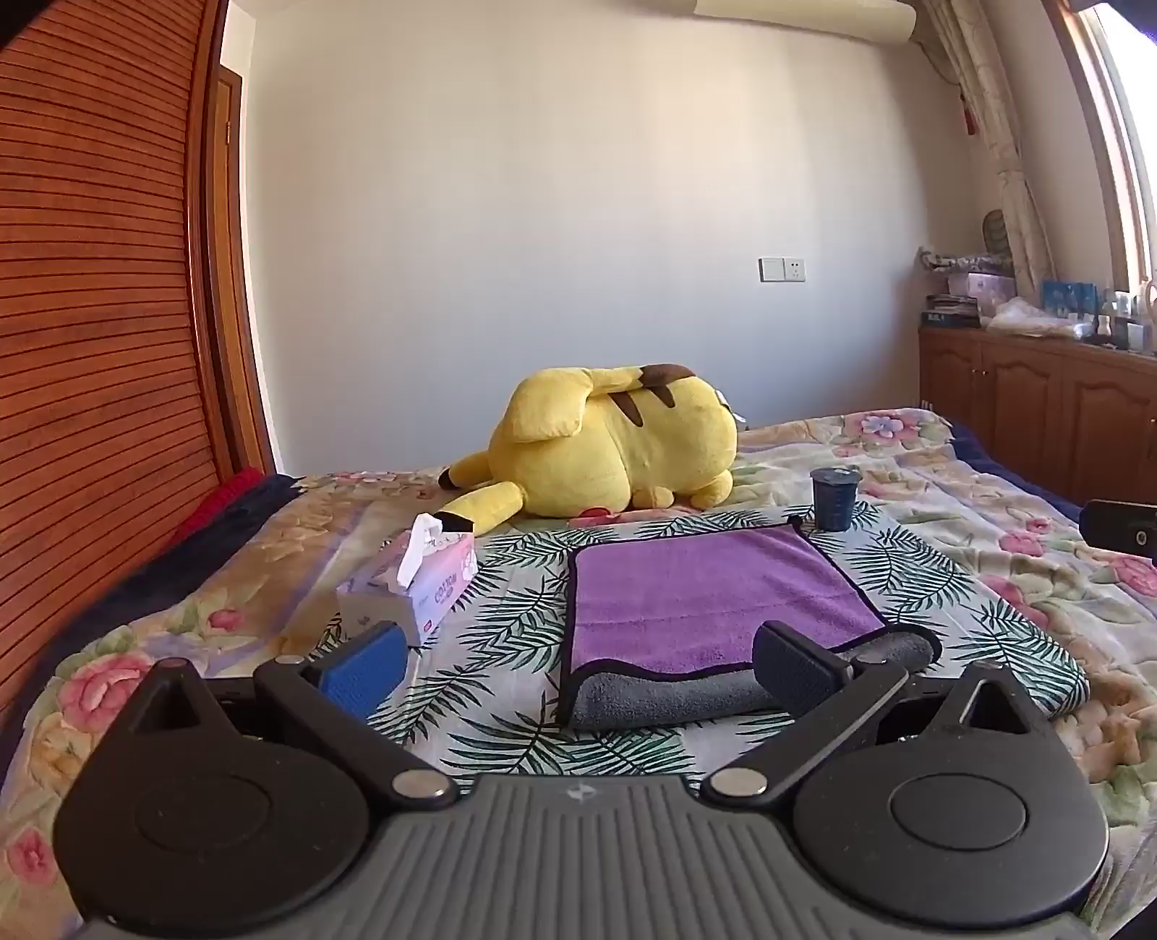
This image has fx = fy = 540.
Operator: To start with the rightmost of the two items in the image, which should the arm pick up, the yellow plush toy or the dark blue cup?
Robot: the dark blue cup
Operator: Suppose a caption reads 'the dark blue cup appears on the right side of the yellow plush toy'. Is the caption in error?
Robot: no
